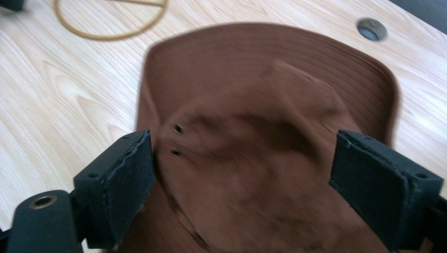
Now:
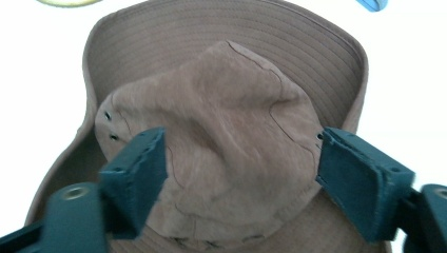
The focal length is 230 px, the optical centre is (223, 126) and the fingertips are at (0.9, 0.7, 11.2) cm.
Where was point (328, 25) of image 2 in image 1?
[351, 51]
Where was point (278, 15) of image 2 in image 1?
[306, 43]
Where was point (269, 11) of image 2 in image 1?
[297, 39]
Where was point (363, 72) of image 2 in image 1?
[391, 87]
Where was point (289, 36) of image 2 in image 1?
[317, 61]
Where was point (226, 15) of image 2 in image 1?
[259, 43]
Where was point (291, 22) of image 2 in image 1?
[318, 49]
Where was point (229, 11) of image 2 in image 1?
[262, 40]
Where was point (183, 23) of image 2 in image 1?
[220, 51]
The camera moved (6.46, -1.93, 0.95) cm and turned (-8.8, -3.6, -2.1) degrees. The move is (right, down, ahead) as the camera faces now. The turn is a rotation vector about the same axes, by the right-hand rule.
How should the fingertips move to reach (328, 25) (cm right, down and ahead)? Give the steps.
Match in image 1: (351, 51)
Lens distortion: small
Corrected for the turn = (351, 51) rotated by (8.8, 3.6, 2.1) degrees = (384, 11)
Shift in x = 384 − 328 = 56 px
Pixels from centre = 384 − 223 = 161 px
Depth = (focal length × move right − pixels from centre × move ahead) ÷ shift = (230 × 6.46 − 161 × 0.95) ÷ 56 = (1485.8 − 152.95) ÷ 56 = 1332.85 ÷ 56 = 23.8 cm
Right of the camera = (x − centre x) × depth ÷ focal length = (328 − 223) × 23.8 ÷ 230 = 10.9 cm
Down from the camera = (y − centre y) × depth ÷ focal length = (25 − 126) × 23.8 ÷ 230 = -10.5 cm
Offset = (right, down, depth) − fingertips = (10.9, -10.5, 23.8) − (0.9, 0.7, 11.2) = (10.0, -11.2, 12.6) cm
Between the fingers? no
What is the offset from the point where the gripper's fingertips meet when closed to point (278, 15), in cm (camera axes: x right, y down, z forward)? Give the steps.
Match in image 1: (306, 43)
Lens distortion: small
Corrected for the turn = (306, 43) rotated by (8.8, 3.6, 2.1) degrees = (333, 1)
Shift in x = 333 − 278 = 55 px
Pixels from centre = 333 − 223 = 110 px
Depth = (focal length × move right − pixels from centre × move ahead) ÷ shift = (230 × 6.46 − 110 × 0.95) ÷ 55 = (1485.8 − 104.5) ÷ 55 = 1381.3 ÷ 55 = 25.1 cm
Right of the camera ≈ 6.2 cm
Down from the camera ≈ -12.2 cm
Offset = (right, down, depth) − fingertips = (6.2, -12.2, 25.1) − (0.9, 0.7, 11.2) = (5.3, -12.9, 13.9) cm
Between the fingers? no
